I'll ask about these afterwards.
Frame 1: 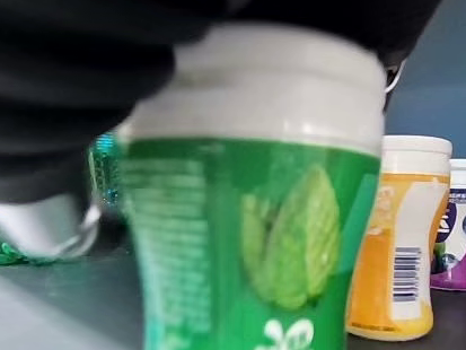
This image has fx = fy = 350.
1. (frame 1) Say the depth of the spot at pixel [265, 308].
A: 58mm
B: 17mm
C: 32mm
A
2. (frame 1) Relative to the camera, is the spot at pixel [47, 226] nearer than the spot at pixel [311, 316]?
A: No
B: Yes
A
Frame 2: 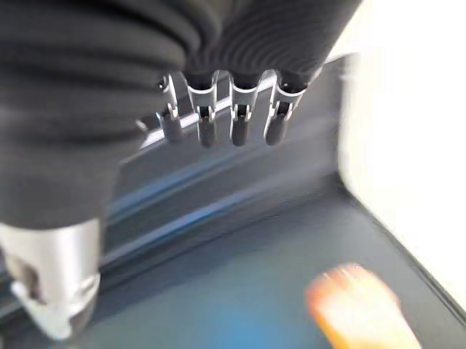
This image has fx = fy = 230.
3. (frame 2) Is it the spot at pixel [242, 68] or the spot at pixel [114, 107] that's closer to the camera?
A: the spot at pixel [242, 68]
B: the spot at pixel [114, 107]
B
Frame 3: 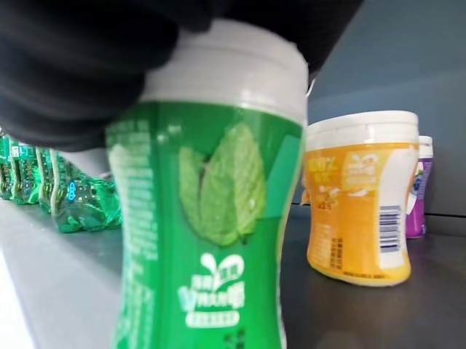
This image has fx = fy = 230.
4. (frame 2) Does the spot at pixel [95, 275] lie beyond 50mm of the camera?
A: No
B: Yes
B
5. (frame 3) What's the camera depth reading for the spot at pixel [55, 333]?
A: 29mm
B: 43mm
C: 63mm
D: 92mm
D
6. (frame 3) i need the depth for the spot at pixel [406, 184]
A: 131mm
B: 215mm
A
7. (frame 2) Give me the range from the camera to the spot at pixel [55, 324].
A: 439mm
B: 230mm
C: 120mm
C
